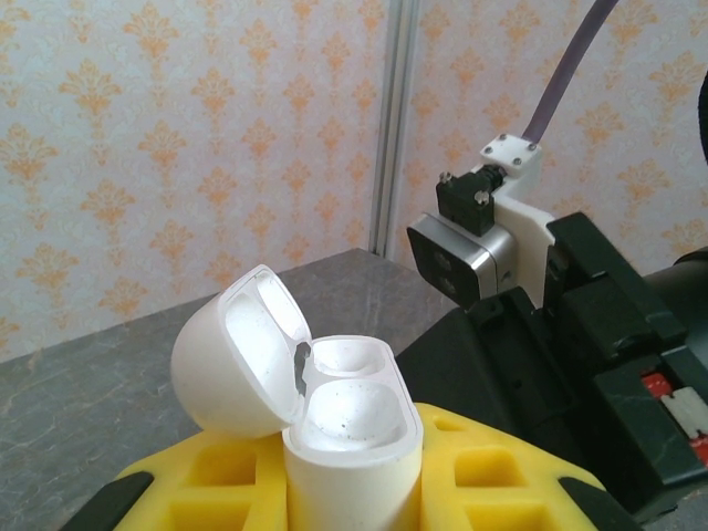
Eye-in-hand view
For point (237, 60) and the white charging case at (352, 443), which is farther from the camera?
point (237, 60)
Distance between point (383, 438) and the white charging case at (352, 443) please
0.5cm
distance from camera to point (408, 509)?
6.0cm
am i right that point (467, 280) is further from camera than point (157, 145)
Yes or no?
no
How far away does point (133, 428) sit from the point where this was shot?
40.4cm
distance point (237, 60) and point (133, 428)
45.2cm
